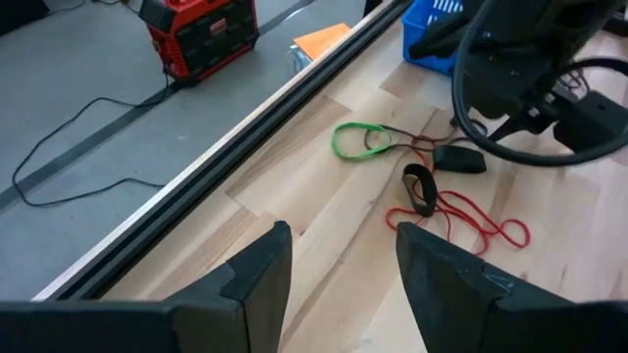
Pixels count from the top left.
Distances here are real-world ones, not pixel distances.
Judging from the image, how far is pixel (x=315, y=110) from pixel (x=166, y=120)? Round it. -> around 52 in
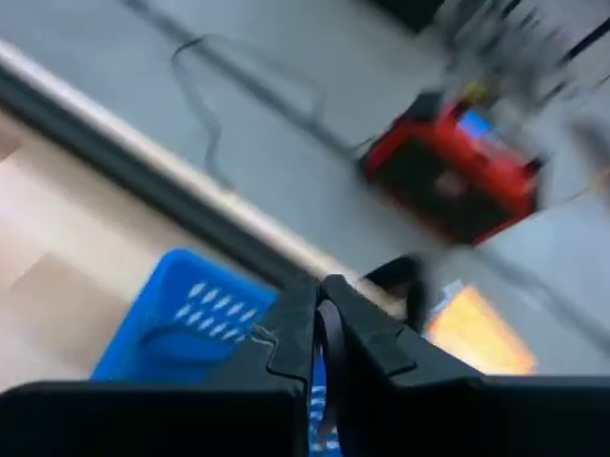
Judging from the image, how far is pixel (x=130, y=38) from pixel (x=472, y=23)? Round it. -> around 77 in
